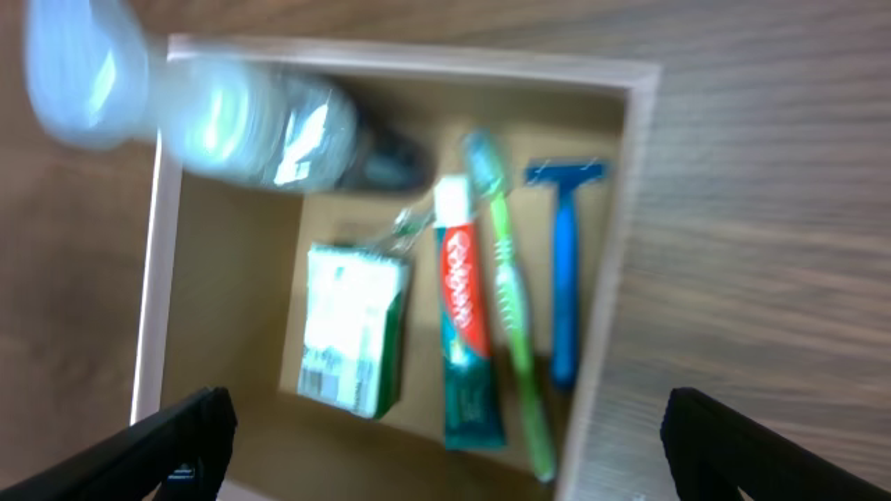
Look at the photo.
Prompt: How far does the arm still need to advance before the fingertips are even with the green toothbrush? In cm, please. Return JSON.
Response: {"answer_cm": 16.2}

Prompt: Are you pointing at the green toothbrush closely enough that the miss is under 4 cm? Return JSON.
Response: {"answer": true}

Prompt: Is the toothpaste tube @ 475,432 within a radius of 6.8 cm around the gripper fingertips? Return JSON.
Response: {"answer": false}

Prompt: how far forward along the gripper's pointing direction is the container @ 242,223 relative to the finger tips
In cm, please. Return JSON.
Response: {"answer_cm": 15.1}

